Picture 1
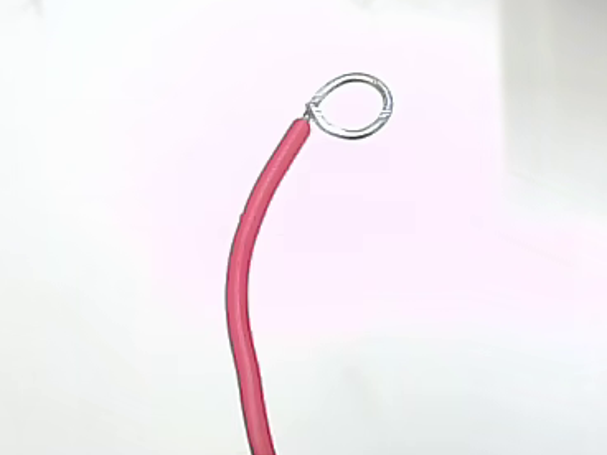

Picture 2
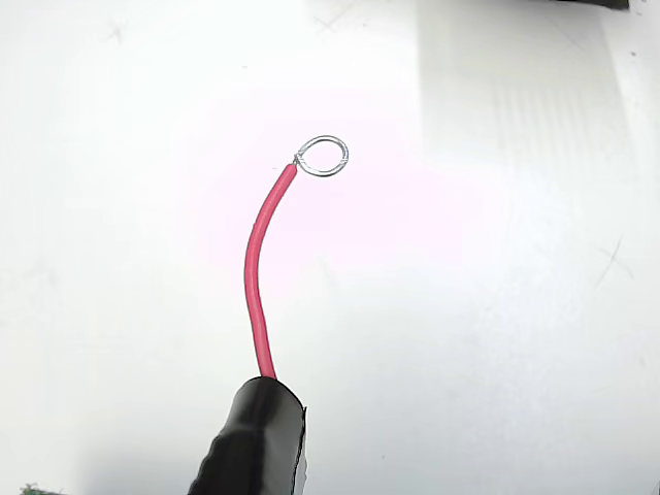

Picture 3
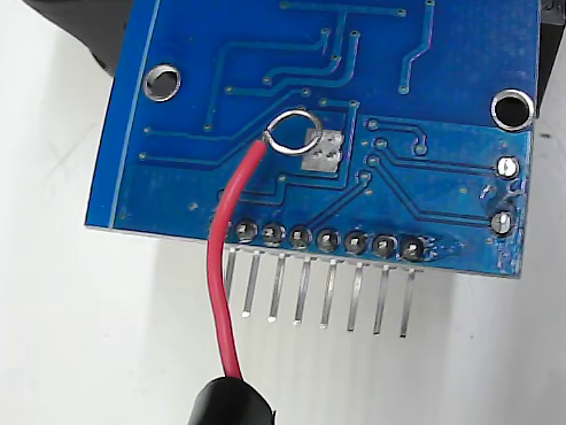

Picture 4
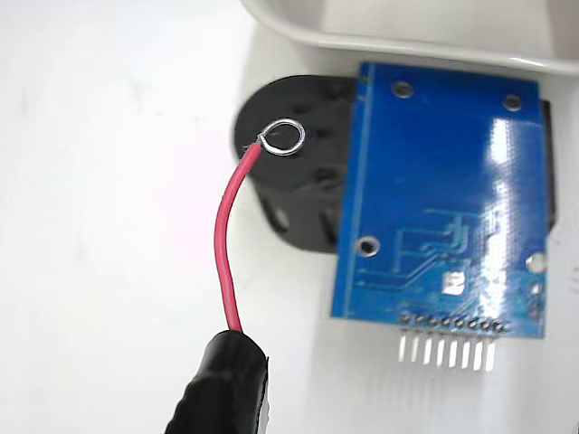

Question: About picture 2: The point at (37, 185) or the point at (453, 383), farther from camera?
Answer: the point at (37, 185)

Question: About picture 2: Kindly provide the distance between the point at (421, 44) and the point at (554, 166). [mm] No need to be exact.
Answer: 83 mm

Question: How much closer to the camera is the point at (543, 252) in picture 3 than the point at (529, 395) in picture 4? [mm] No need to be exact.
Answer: 71 mm

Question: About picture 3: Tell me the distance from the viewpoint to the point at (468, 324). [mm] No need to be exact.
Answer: 216 mm

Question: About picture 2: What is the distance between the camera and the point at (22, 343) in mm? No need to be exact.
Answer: 250 mm

